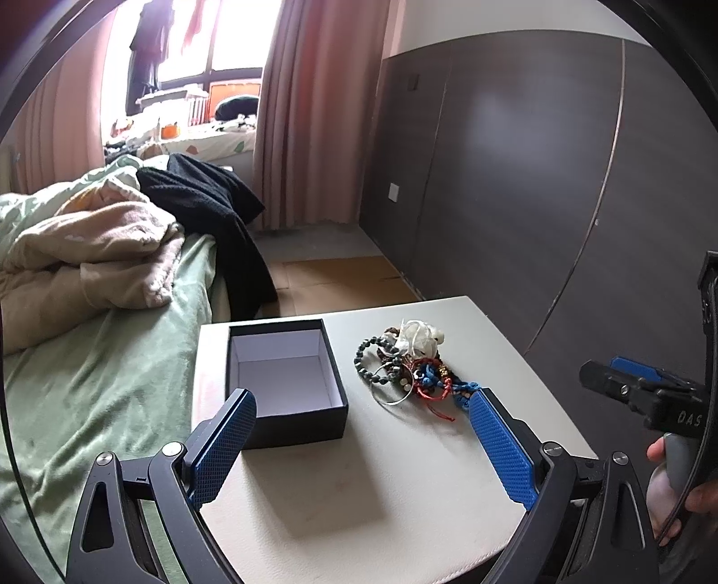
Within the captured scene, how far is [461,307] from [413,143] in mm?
1031

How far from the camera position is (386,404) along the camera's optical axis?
0.292 metres

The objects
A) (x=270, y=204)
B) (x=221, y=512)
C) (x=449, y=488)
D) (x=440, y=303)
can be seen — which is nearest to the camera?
(x=221, y=512)

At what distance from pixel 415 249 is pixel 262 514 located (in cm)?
121.6

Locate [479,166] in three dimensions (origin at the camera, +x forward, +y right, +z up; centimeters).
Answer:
(78.9, 40.3, 49.7)

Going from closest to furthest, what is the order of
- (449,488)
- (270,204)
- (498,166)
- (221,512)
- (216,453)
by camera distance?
1. (216,453)
2. (221,512)
3. (449,488)
4. (498,166)
5. (270,204)

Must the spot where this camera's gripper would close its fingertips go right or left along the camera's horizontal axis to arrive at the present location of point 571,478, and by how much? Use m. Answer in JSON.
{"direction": "right", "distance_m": 0.059}

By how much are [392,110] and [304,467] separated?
1.600 metres

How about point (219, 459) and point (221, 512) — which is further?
point (221, 512)

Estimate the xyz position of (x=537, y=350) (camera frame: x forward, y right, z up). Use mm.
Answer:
(679, 512, -111)

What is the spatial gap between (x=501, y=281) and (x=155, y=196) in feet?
3.265

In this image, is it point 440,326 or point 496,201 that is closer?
point 440,326

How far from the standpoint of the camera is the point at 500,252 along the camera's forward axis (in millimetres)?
781

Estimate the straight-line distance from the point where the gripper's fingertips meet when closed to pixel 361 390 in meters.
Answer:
0.183

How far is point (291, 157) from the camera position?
1.333m

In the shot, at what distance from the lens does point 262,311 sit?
105.7 centimetres

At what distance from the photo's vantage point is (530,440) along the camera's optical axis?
0.229 feet

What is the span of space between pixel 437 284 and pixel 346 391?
35.76 inches

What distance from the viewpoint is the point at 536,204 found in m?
0.617

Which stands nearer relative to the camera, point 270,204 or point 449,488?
point 449,488

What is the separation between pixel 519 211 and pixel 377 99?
3.896 feet

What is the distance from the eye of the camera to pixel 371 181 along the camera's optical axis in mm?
1576

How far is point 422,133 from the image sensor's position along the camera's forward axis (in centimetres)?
103.0

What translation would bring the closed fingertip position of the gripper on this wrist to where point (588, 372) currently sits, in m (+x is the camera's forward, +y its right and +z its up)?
(0.000, 0.148, -0.004)

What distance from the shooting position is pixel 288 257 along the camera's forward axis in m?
1.420

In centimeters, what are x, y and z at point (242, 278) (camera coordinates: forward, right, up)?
(80.9, -37.3, 10.6)

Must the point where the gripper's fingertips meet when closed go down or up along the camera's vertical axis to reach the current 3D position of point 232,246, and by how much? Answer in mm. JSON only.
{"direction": "up", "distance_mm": 216}
